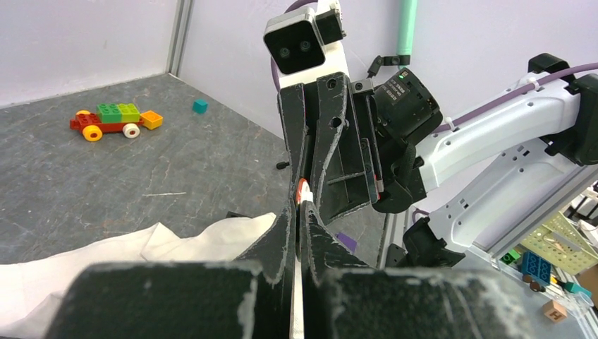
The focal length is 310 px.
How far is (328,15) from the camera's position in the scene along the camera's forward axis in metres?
0.230

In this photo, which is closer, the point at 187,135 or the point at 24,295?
the point at 24,295

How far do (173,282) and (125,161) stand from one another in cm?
58.6

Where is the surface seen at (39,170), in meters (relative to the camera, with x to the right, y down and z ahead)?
(-0.394, 0.000, 0.450)

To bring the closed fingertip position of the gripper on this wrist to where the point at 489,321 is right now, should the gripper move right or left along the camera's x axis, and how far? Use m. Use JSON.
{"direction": "right", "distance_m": 0.020}

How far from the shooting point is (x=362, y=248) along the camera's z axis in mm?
614

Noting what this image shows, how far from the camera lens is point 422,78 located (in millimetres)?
682

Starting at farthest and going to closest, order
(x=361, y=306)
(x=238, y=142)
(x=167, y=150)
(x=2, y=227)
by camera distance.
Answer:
(x=238, y=142), (x=167, y=150), (x=2, y=227), (x=361, y=306)

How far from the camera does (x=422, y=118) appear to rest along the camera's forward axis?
290 millimetres

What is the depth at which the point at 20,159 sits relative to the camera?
0.453 m

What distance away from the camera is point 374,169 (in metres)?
0.237

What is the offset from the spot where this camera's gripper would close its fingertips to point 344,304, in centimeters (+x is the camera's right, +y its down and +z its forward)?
(0.6, -0.5, -11.8)

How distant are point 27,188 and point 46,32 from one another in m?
0.309

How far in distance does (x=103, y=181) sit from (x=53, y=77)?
284 mm

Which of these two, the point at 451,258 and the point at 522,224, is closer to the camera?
the point at 451,258

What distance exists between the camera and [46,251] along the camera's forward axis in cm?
37.0

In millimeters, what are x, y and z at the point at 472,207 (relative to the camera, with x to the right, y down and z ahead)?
(244, 53, 437)

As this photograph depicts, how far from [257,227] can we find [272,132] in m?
0.420

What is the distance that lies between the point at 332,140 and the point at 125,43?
719 millimetres

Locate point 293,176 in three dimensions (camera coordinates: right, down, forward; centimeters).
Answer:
(-0.7, 0.4, 19.2)

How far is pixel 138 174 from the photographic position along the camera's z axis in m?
0.523

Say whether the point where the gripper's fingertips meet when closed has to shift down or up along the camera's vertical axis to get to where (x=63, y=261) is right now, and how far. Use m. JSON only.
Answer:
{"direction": "down", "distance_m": 0.093}

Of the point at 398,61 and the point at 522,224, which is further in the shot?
the point at 522,224

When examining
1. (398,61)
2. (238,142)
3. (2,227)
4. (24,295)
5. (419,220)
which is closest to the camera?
(24,295)

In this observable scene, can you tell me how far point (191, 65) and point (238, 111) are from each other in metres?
0.188

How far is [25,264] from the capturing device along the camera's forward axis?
34.9cm

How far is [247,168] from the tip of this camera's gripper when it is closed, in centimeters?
52.6
